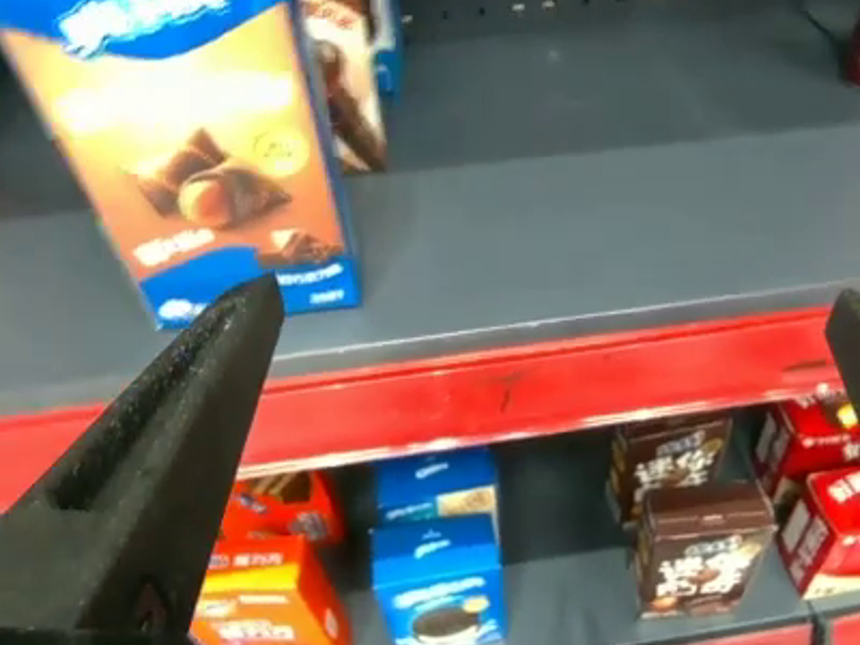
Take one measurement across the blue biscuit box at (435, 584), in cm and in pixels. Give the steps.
Real size: about 8.5 cm
Edges: (376, 593), (502, 574)
Size in the image = sqrt((502 - 376)^2 + (593 - 574)^2) = 127 px
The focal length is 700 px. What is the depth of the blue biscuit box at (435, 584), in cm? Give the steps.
Distance = focal length * real size / size in the image = 700 * 8.5 / 127 = 46.9 cm
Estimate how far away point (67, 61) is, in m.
0.20
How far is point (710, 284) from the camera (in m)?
0.29
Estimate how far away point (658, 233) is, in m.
0.31
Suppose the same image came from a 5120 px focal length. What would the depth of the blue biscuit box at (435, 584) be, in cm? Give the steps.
Distance = focal length * real size / size in the image = 5120 * 8.5 / 127 = 342.7 cm
